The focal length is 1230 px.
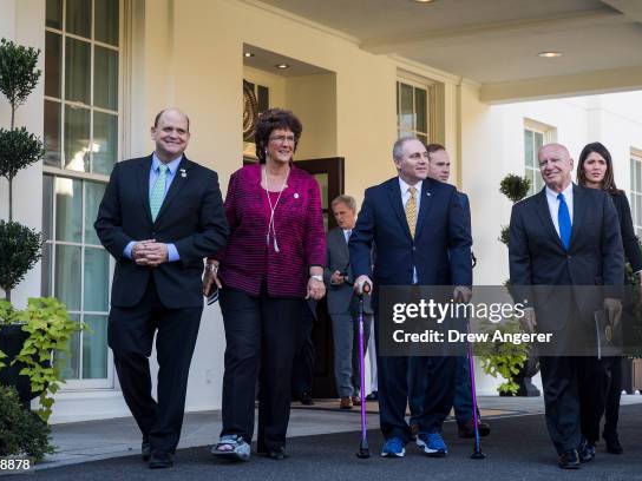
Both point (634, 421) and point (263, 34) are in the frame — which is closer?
point (634, 421)

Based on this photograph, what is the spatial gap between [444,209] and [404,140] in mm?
428

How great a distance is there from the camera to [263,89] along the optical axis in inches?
464

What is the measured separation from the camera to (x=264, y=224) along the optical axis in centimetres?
617

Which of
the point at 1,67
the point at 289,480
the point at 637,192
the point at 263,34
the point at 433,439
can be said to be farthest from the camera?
the point at 637,192

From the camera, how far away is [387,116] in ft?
41.3

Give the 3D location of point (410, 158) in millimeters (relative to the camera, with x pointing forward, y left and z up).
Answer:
(6421, -465, 428)

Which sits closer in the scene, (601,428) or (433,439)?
(433,439)

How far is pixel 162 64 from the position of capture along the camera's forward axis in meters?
9.73

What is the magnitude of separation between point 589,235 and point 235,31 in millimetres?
5139

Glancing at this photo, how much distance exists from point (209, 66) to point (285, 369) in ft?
14.9

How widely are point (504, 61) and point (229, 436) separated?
8164 mm

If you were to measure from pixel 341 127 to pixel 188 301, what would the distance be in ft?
20.4

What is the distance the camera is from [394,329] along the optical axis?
6334 millimetres

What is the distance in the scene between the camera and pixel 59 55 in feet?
29.3

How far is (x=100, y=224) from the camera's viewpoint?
592 cm

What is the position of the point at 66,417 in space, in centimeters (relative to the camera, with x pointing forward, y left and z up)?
(869, 180, -126)

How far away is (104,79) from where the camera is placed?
9373 mm

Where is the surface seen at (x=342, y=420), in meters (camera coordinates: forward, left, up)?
(9.14, -0.16, -1.34)

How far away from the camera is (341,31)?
11759 mm

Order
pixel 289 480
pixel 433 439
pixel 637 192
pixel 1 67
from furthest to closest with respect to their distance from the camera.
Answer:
pixel 637 192
pixel 1 67
pixel 433 439
pixel 289 480

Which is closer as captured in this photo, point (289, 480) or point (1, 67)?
point (289, 480)

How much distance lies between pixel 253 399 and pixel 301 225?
91 cm
